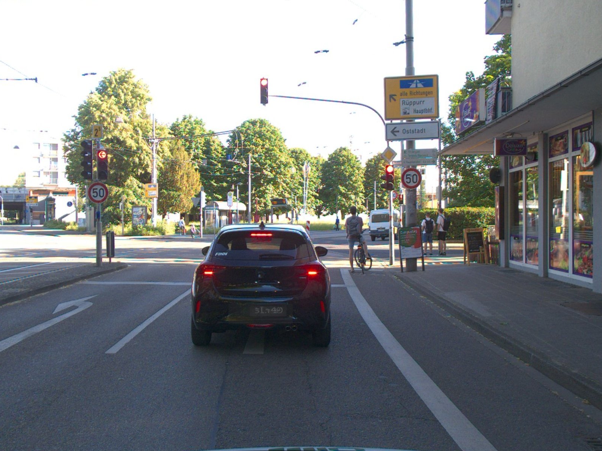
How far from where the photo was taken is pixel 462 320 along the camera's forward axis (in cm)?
942

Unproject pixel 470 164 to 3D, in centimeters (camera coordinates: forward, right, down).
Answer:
(4107, 1135, -394)

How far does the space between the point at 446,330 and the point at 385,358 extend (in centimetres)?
197

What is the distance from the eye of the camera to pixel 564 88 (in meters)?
9.04

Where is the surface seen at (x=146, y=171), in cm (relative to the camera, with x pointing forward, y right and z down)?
(6455, -1652, -547)

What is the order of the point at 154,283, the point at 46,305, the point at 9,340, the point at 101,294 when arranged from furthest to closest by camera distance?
the point at 154,283 → the point at 101,294 → the point at 46,305 → the point at 9,340

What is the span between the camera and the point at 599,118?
11.0 meters

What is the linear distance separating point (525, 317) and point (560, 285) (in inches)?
160

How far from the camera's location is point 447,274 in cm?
1542

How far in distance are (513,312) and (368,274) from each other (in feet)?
27.8

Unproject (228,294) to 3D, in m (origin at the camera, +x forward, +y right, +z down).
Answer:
(6.99, -0.83, 0.76)

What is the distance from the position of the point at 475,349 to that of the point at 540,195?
25.5 feet

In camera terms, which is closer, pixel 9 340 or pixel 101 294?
pixel 9 340

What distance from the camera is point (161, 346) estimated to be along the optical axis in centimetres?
717

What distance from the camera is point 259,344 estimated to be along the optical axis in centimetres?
716

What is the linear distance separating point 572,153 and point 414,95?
5965 mm

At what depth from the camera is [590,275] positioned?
38.7ft

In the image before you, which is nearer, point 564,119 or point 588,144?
point 588,144

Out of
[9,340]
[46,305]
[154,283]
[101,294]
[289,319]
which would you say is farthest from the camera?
[154,283]

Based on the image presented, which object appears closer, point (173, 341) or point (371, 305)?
point (173, 341)

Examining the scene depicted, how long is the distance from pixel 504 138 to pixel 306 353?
912 cm

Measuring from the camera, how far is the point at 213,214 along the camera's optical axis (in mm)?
58949

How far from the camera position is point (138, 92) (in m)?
59.0
